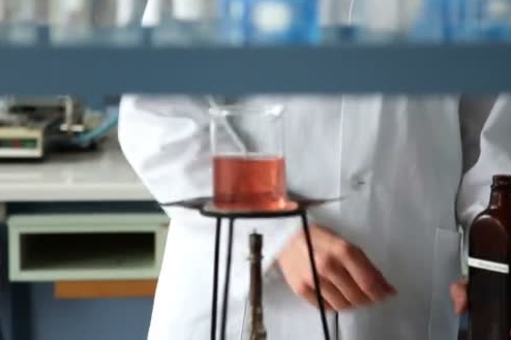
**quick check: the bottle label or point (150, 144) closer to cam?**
bottle label

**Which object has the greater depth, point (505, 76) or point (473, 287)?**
point (473, 287)

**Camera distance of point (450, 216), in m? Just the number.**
2.25

